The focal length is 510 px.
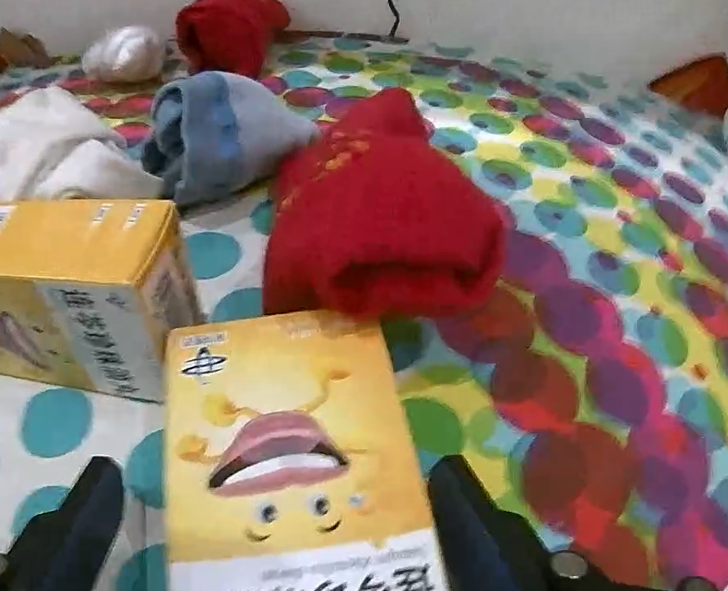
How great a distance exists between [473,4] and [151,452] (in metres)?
0.343

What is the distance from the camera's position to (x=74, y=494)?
80mm

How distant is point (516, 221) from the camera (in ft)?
0.660

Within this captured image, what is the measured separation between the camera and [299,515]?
8.8 cm

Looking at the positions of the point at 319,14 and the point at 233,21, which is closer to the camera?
the point at 233,21

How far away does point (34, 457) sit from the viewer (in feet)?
0.385

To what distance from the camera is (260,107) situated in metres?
0.181

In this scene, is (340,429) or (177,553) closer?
(177,553)

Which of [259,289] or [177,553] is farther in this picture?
[259,289]

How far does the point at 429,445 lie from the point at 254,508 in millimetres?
59

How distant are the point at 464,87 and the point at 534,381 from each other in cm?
20.6

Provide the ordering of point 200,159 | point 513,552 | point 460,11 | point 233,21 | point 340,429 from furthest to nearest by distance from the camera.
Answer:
point 460,11
point 233,21
point 200,159
point 340,429
point 513,552

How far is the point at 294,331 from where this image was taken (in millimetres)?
117

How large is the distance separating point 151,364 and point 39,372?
45 millimetres

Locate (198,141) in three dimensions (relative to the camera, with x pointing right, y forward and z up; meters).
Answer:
(-0.055, 0.162, 0.054)

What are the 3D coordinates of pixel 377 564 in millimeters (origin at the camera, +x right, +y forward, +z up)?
(4, 82, -48)

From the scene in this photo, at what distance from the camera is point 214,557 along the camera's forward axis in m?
0.081

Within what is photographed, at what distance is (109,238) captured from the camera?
0.107 metres

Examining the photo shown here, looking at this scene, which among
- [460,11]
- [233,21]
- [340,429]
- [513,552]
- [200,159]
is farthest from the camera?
[460,11]

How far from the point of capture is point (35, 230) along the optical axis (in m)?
0.109

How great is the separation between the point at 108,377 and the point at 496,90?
269 mm

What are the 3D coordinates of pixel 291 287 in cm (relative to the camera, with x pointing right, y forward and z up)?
(-1.8, 12.1, 0.2)

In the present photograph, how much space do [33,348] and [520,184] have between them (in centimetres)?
20.3
